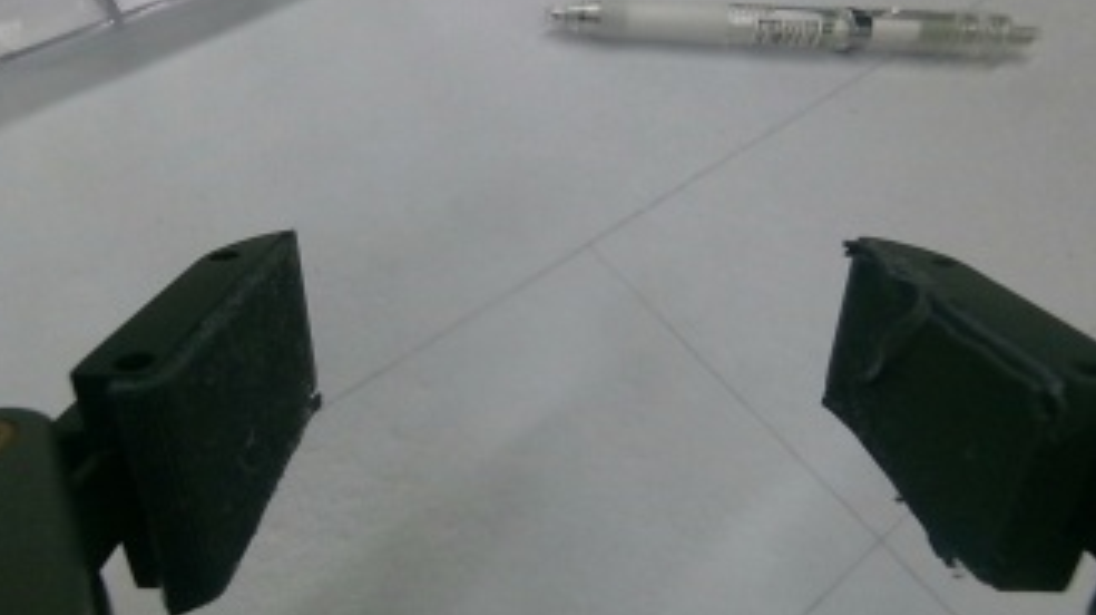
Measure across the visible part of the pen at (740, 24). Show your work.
Real span ≈ 14.8 cm
Edge pixels: (552, 18), (1036, 35)
Apparent span = √((1036 - 552)² + (35 - 18)²) = 484 px
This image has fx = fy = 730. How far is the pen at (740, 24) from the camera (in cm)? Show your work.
Distance = focal length · real span / apparent span = 730 · 14.8 / 484 = 22.3 cm
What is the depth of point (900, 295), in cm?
9.2
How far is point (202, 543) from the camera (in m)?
0.078
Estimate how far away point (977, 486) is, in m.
0.080
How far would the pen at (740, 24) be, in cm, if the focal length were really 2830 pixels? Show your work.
Distance = focal length · real span / apparent span = 2830 · 14.8 / 484 = 86.5 cm
